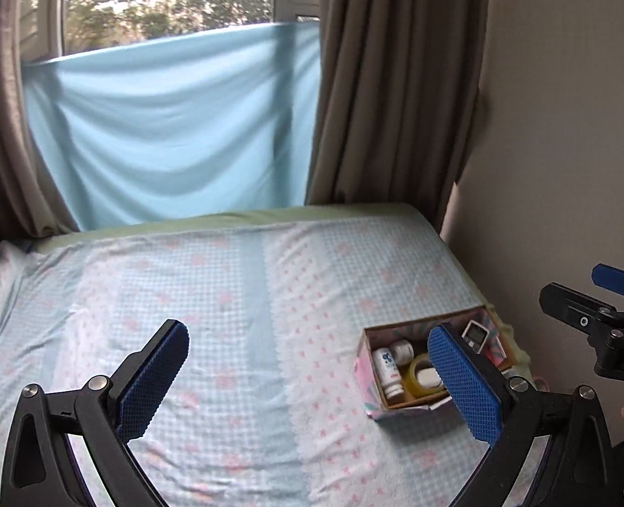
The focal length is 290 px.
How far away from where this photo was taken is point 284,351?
0.604 metres

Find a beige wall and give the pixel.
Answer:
(588, 143)

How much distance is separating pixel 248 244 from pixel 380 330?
1.533 ft

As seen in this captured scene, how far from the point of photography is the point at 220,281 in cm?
73.2

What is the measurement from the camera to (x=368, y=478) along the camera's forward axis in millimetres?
399

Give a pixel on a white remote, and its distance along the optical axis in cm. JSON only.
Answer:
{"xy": [475, 332], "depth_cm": 54.9}

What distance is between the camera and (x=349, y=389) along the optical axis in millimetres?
545

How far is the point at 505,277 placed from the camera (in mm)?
807

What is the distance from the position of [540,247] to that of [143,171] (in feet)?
4.664

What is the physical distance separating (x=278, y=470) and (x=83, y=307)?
661 mm

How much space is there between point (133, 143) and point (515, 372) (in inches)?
56.68

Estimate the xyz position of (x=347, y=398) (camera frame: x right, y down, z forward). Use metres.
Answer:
(0.073, 0.297, 0.529)

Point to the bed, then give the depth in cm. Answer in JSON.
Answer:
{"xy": [240, 310], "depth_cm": 67.3}

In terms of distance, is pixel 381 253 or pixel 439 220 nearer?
pixel 381 253

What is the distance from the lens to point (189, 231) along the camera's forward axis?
850 mm

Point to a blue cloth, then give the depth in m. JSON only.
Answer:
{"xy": [170, 129], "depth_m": 0.890}

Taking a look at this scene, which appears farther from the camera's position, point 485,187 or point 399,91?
point 485,187

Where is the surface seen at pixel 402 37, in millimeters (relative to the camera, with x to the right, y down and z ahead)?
(277, -650, 650)

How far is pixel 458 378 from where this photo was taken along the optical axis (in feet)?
0.279

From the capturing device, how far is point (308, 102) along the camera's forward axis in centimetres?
94.9

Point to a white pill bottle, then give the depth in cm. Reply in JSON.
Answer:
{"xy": [387, 366], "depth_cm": 53.1}

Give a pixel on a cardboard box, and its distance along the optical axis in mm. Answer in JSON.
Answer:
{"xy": [372, 396], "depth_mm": 490}

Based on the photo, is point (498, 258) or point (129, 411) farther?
point (498, 258)
